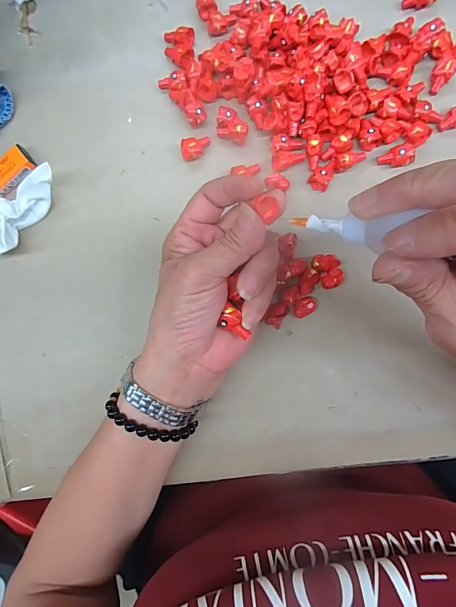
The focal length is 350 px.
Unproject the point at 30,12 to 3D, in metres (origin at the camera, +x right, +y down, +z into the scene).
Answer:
(-0.185, -0.273, 0.314)

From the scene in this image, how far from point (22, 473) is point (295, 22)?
1.477 feet

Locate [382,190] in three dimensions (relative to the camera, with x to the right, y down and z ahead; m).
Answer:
(0.066, -0.049, 0.151)

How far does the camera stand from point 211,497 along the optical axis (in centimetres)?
30.5

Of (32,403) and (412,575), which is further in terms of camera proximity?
(32,403)

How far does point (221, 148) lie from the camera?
0.299 m

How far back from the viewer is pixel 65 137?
0.300 m

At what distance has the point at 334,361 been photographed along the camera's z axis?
28.9 centimetres

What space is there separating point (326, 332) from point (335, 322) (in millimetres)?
11

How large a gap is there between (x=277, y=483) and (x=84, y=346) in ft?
0.657

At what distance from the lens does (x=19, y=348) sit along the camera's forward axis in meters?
0.293

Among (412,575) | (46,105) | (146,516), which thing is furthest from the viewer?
(46,105)

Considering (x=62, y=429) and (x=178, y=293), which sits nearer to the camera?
(x=178, y=293)

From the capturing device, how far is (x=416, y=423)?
0.285m

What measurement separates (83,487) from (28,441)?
0.283 ft

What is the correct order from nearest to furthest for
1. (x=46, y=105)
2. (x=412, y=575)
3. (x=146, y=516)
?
1. (x=412, y=575)
2. (x=146, y=516)
3. (x=46, y=105)

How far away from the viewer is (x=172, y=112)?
0.998 ft

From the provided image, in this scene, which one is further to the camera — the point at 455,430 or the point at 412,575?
the point at 455,430

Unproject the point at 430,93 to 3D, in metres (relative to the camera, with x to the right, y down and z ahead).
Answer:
(0.165, -0.172, 0.290)

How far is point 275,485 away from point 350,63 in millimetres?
347

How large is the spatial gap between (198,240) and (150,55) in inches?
8.14

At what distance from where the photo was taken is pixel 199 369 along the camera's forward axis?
0.730 ft

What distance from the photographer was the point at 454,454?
0.291 m
